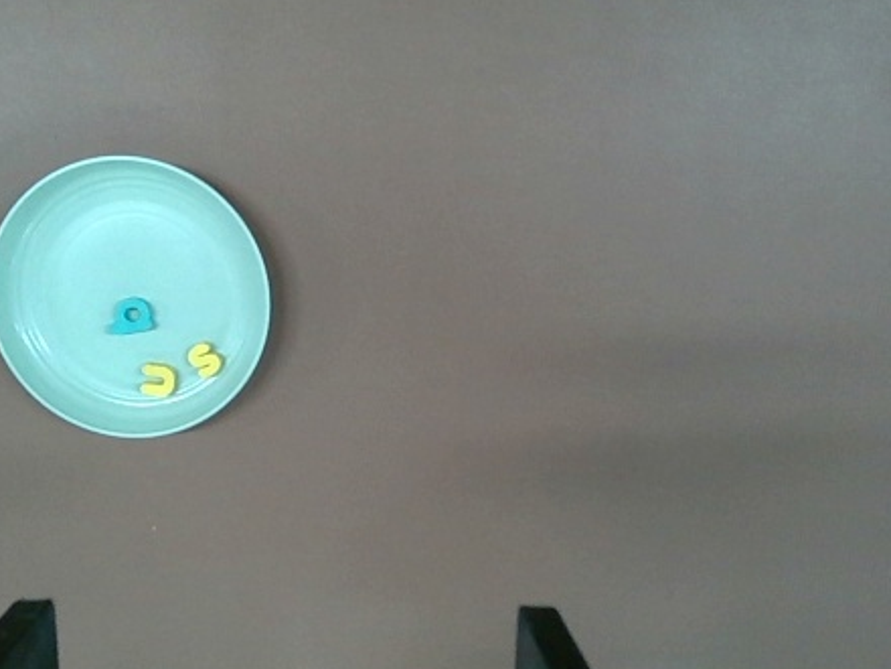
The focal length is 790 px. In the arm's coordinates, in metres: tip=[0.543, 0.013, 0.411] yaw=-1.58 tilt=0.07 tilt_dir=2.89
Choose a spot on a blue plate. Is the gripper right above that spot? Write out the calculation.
Blue plate: pixel (112, 238)
Going straight down, the gripper lands at: (334, 314)
Error right in the picture ≈ -0.156 m
Error up in the picture ≈ 0.059 m
Picture right, in the arm's axes = (cos(yaw), sin(yaw)) = (cos(-1.58), sin(-1.58)) = (-0.009, -1.000)
Picture up, in the arm's axes = (-sin(yaw), cos(yaw)) = (1.000, -0.009)
Move = error right × picture right + error up × picture up = -0.156 × (-0.009, -1.000) + 0.059 × (1.000, -0.009) = (0.060, 0.155) m
New position = tip + move = (0.543, 0.013) + (0.060, 0.155) = (0.603, 0.168) m
Distance to move = √(0.060² + 0.155²) = 0.166 m
Lined up (within 0.02 m)? 0.166 ≥ 0.02, so no
